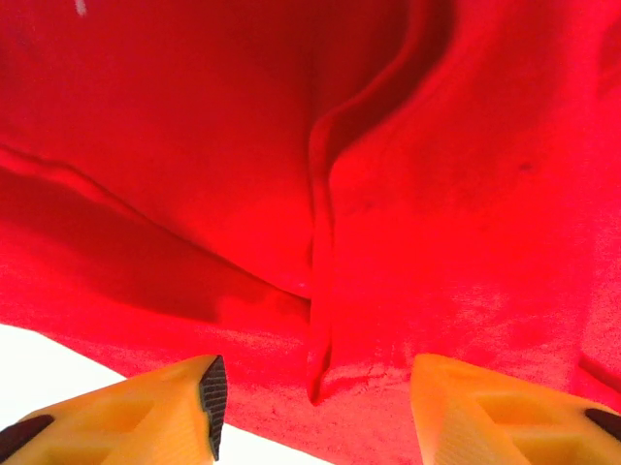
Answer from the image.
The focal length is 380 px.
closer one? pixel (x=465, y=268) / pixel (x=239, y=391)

pixel (x=465, y=268)

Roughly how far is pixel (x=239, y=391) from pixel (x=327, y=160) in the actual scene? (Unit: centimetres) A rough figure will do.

9 cm

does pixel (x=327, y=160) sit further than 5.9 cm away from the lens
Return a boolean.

true

